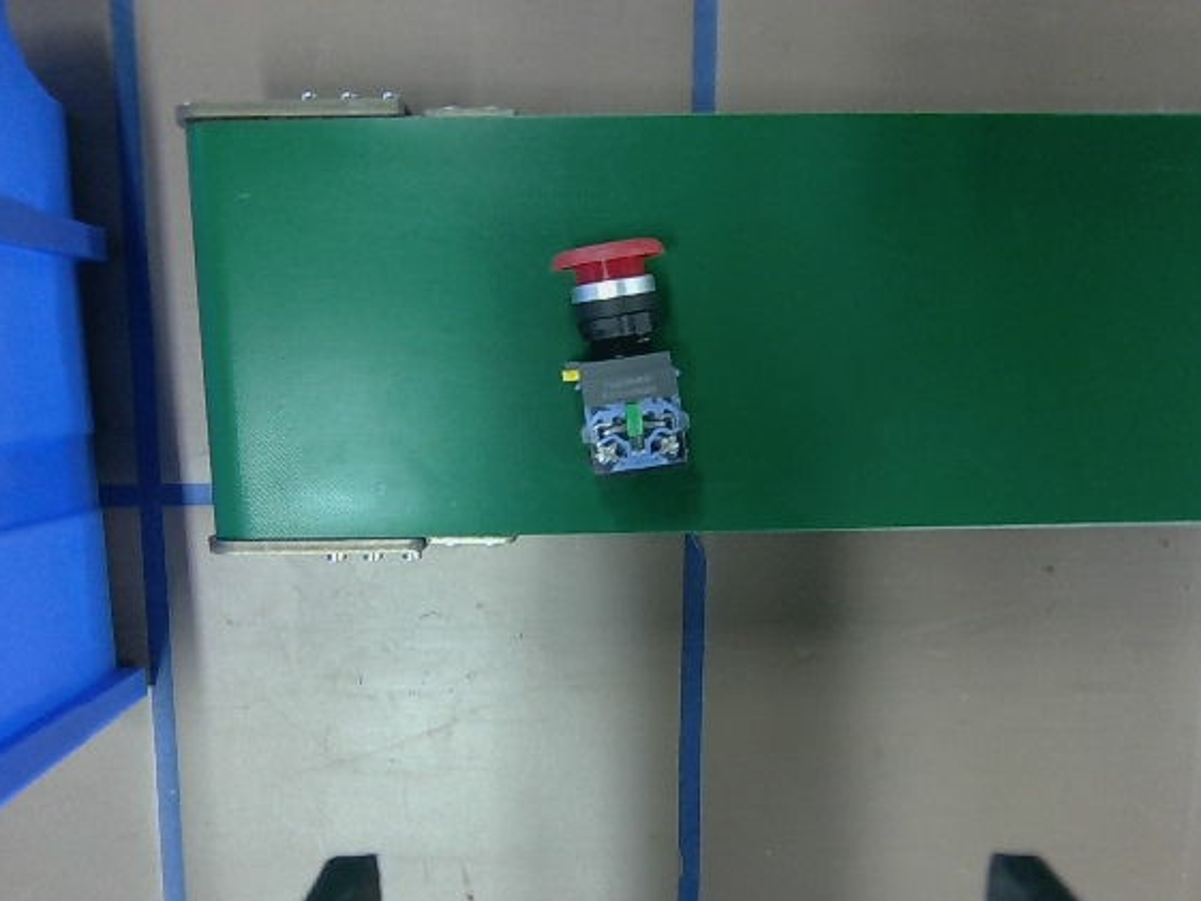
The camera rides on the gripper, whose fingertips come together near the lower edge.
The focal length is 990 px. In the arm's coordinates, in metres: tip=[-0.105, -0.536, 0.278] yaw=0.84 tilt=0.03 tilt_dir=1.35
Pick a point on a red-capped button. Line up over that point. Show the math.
Red-capped button: pixel (617, 257)
Spot straight below the gripper: (632, 582)
Error right in the picture ~ -0.006 m
Error up in the picture ~ 0.131 m
Picture right, in the arm's axes = (cos(yaw), sin(yaw)) = (cos(0.84), sin(0.84)) = (0.667, 0.745)
Picture up, in the arm's axes = (-sin(yaw), cos(yaw)) = (-0.745, 0.667)
Move = error right * picture right + error up * picture up = -0.006 * (0.667, 0.745) + 0.131 * (-0.745, 0.667) = (-0.102, 0.083) m
Goal = tip + move = (-0.105, -0.536) + (-0.102, 0.083) = (-0.207, -0.453) m
Length of the move = sqrt((-0.102)**2 + 0.083**2) = 0.132 m
Lined up before the move (within 0.02 m)? 0.132 >= 0.02, so no
